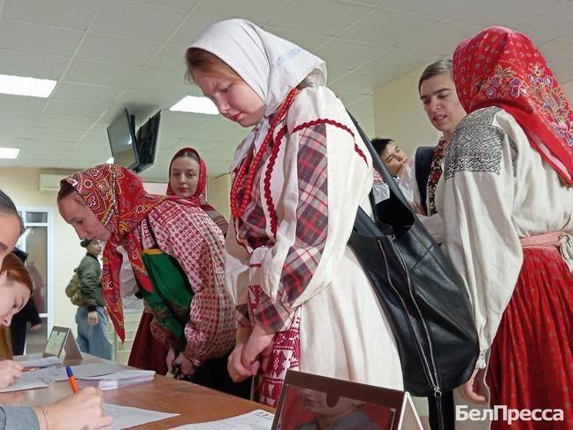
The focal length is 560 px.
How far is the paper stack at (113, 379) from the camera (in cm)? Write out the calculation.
Endpoints: (80, 379), (155, 373)
Actual size: about 18.5 cm
Size in the image = sqrt((155 - 80)^2 + (379 - 373)^2) = 75 px
Depth = focal length * actual size / size in the image = 560 * 18.5 / 75 = 138.1 cm
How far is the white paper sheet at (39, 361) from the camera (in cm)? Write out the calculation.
Endpoints: (20, 364), (61, 360)
Actual size: about 14.3 cm
Size in the image = sqrt((61 - 20)^2 + (364 - 360)^2) = 41 px
Depth = focal length * actual size / size in the image = 560 * 14.3 / 41 = 195.3 cm
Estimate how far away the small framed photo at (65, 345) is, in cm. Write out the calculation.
Endpoints: (44, 347), (82, 358)
Actual size: about 15.3 cm
Size in the image = sqrt((82 - 44)^2 + (358 - 347)^2) = 40 px
Depth = focal length * actual size / size in the image = 560 * 15.3 / 40 = 214.2 cm
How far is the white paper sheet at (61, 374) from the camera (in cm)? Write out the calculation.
Endpoints: (25, 377), (120, 366)
Actual size: about 27.8 cm
Size in the image = sqrt((120 - 25)^2 + (377 - 366)^2) = 96 px
Depth = focal length * actual size / size in the image = 560 * 27.8 / 96 = 162.2 cm
